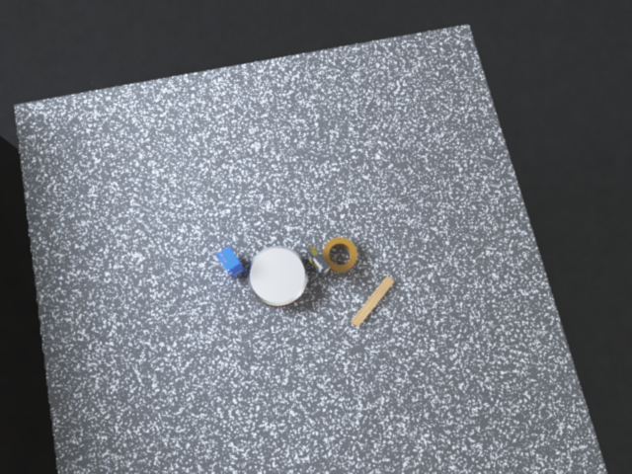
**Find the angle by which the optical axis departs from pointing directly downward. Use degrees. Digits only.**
13

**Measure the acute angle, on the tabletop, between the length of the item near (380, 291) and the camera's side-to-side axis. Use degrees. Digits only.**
51

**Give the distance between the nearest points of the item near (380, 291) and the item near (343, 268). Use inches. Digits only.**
1.9

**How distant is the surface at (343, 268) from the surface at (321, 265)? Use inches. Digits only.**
2.2

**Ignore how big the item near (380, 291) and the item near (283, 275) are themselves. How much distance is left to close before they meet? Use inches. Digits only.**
3.2

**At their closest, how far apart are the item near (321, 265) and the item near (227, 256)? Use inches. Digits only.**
3.6

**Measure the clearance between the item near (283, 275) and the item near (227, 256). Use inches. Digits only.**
0.3

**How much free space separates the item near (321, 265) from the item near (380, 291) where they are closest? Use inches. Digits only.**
2.8

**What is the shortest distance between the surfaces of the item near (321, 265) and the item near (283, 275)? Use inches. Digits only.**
0.4

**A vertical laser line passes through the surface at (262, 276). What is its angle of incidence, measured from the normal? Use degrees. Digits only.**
0

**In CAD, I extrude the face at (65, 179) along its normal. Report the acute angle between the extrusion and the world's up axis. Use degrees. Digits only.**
0

